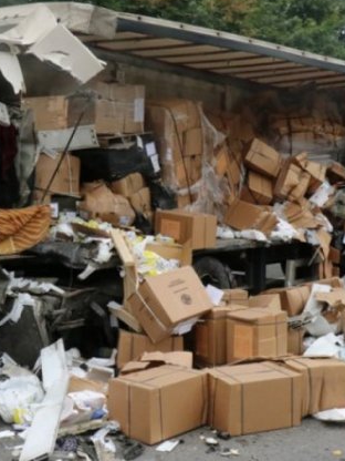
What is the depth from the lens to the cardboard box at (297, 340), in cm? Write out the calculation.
Opposite edges: (296, 327), (295, 355)
Actual size across the view ≈ 26.3 cm
Size in the image = √((296 - 295)² + (355 - 327)²) = 28 px
Focal length ≈ 710 px
Distance = focal length × actual size / size in the image = 710 × 26.3 / 28 = 666.9 cm
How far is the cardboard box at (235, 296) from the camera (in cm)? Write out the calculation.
Opposite edges: (222, 296), (248, 297)
Actual size across the view ≈ 25.9 cm
Size in the image = √((248 - 222)² + (297 - 296)²) = 26 px
Distance = focal length × actual size / size in the image = 710 × 25.9 / 26 = 707.3 cm
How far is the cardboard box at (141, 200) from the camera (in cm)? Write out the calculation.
Opposite edges: (146, 186), (146, 217)
Actual size across the view ≈ 34.4 cm
Size in the image = 217 - 186 = 31 px
Distance = focal length × actual size / size in the image = 710 × 34.4 / 31 = 787.9 cm
